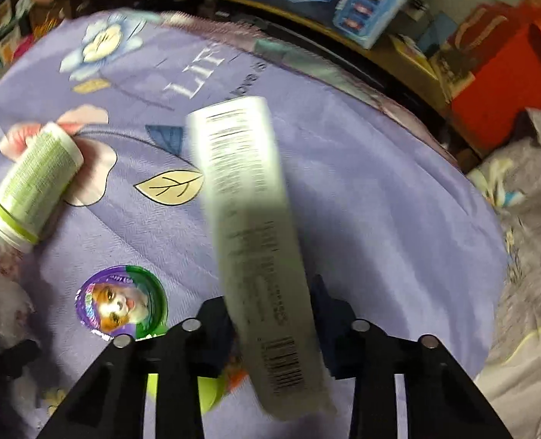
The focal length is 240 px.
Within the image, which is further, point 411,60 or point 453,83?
point 411,60

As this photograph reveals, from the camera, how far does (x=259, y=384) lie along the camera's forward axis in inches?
3.34

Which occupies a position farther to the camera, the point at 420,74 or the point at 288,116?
the point at 420,74

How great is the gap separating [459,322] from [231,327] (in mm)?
251

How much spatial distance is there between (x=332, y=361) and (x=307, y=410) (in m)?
0.048

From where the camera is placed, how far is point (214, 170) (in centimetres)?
9.5

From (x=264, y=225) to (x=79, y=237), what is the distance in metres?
0.146

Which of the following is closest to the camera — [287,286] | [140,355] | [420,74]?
[140,355]

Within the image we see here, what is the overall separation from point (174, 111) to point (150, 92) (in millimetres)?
43

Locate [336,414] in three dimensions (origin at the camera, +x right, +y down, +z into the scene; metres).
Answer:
(0.053, 0.160, 0.137)

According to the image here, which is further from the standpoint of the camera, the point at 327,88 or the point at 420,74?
the point at 420,74

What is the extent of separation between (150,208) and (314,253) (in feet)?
0.411

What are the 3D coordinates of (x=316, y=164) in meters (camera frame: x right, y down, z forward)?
(0.039, -0.048, 0.196)

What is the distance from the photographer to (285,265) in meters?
0.092

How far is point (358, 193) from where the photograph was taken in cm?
19.8

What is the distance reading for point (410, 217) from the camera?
0.205 meters

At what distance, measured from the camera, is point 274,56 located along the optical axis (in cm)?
21.0

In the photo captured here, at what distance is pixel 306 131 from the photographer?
0.205 metres

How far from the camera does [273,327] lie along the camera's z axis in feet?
0.289

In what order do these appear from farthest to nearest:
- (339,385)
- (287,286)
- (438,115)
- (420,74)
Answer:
(420,74)
(438,115)
(339,385)
(287,286)

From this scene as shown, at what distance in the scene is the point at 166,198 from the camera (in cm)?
15.8

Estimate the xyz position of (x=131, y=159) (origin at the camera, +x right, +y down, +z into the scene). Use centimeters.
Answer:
(-10.7, -4.7, 15.4)

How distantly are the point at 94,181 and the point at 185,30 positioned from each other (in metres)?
0.205
